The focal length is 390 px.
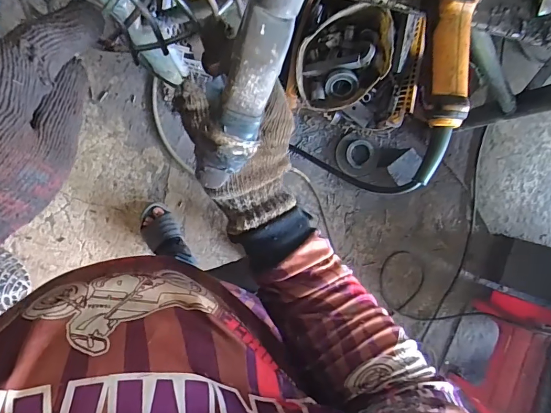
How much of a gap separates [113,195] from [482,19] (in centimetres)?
110.4

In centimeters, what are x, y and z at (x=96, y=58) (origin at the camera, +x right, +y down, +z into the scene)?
(-52.9, -43.7, 115.7)

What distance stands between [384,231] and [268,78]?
110.7 centimetres

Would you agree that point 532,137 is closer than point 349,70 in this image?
No

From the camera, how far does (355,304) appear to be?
32.1cm

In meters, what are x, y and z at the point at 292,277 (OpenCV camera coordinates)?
(0.014, 0.058, 0.318)

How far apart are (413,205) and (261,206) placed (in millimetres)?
1017

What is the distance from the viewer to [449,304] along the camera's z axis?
1.272 meters

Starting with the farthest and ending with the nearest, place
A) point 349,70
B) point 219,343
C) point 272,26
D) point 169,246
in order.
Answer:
point 169,246, point 349,70, point 219,343, point 272,26

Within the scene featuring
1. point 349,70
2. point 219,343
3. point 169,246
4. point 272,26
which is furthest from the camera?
point 169,246

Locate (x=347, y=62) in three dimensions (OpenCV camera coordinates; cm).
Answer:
(18.5, -36.9, 99.8)

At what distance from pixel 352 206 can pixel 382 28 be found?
517mm

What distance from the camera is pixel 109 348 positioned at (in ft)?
0.785

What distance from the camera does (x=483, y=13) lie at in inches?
13.66

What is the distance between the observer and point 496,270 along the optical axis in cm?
120.9

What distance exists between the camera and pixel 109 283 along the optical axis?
0.917 ft

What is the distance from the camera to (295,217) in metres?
0.332

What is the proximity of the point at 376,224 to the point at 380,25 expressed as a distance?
22.65 inches

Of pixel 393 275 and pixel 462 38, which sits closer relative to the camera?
pixel 462 38

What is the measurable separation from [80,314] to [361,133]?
1.033 m

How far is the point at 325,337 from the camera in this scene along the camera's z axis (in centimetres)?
31.5

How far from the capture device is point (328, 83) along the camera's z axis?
1.023 meters
